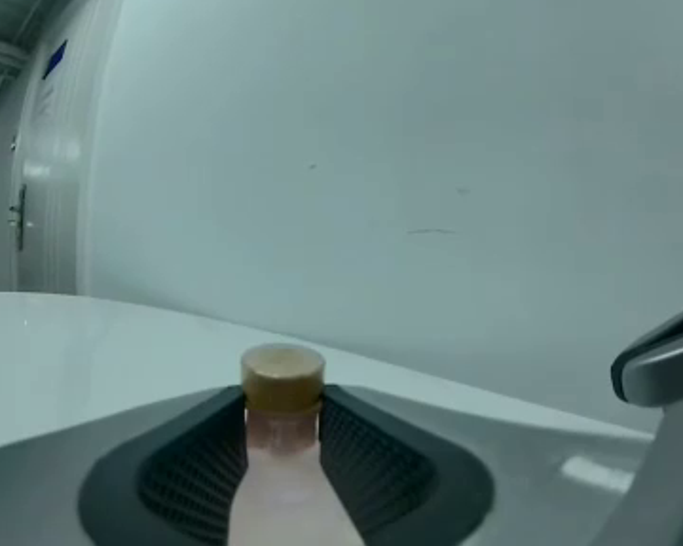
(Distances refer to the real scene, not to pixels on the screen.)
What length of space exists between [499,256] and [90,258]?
2.895 feet

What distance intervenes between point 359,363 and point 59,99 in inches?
53.55

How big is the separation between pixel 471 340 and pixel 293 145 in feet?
1.161

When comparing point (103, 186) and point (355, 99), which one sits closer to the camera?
point (355, 99)

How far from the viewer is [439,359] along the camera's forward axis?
1.172 feet

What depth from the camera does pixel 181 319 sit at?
0.422 meters

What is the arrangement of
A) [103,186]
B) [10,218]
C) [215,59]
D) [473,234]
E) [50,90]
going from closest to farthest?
[473,234]
[215,59]
[103,186]
[50,90]
[10,218]

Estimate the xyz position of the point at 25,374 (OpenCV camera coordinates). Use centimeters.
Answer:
(-30.3, 11.4, 17.3)

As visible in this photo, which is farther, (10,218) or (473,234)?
(10,218)

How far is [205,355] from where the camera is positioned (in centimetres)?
31.6

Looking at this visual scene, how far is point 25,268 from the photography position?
83.2cm

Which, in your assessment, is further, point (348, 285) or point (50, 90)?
point (50, 90)

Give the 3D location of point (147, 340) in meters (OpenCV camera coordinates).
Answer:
(-0.254, 0.097, 0.324)

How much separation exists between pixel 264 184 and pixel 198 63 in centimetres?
32.1

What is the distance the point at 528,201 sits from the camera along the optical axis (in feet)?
1.029

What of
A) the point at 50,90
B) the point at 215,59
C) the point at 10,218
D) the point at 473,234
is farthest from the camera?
the point at 10,218

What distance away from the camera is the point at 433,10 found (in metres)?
0.311

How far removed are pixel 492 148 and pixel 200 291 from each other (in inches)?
19.22

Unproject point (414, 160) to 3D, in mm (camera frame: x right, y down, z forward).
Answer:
(95, -139, 346)

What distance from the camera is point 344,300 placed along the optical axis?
1.275ft

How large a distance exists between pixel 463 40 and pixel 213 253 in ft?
1.614

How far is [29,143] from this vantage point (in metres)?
0.773

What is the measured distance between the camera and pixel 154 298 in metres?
0.502
